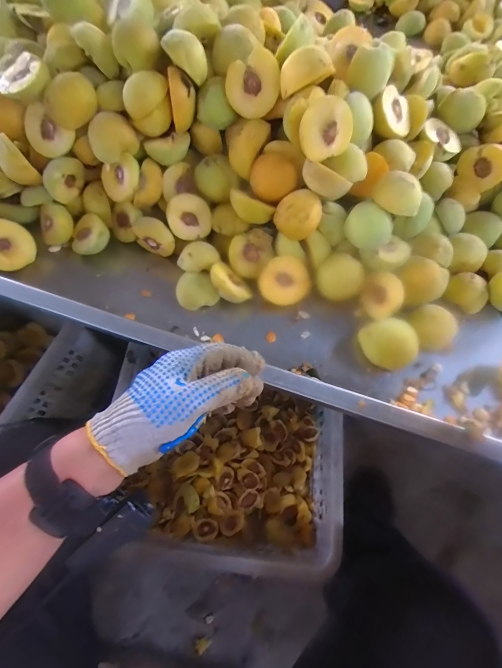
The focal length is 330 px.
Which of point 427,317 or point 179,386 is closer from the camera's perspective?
point 179,386

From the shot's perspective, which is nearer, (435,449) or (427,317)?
(427,317)

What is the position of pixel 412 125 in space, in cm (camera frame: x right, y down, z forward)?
(22.3, -28.9, 45.6)

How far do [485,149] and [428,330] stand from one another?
0.883ft

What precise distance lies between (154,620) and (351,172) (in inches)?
32.38

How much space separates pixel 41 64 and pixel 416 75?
1.630 feet

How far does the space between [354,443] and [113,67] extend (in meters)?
0.797

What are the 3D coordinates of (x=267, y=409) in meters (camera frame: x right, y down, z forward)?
(0.029, 0.135, 0.589)

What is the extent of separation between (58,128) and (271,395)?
51.2cm

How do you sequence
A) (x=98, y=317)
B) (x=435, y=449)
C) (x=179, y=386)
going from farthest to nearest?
(x=435, y=449) → (x=98, y=317) → (x=179, y=386)

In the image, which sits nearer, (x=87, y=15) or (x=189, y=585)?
(x=87, y=15)

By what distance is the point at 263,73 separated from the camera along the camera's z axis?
38.0cm

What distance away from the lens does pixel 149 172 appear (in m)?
0.433

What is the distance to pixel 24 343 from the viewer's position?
787 millimetres

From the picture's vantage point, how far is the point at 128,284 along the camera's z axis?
0.470 metres

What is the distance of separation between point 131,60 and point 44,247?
0.270 metres

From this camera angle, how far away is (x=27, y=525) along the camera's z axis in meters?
0.234

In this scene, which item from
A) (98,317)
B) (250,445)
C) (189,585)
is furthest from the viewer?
(189,585)

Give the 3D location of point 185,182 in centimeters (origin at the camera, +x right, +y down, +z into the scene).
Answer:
(-9.1, -21.0, 45.7)

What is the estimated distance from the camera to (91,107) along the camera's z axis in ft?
1.326

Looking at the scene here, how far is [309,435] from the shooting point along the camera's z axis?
0.586m

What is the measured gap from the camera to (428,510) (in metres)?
0.691

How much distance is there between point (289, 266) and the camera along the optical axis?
0.430m
